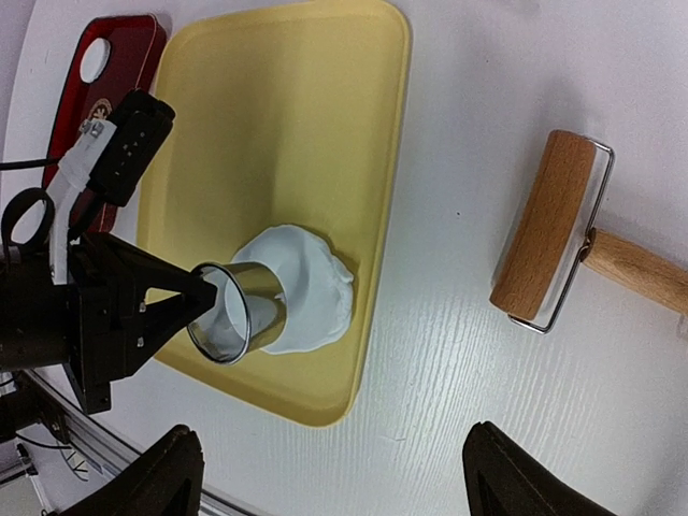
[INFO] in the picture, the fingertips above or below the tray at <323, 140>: below
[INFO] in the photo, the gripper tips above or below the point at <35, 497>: above
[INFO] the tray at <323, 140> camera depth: 24.1 centimeters
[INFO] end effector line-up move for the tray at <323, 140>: left by 1.1 centimeters, up by 5.2 centimeters
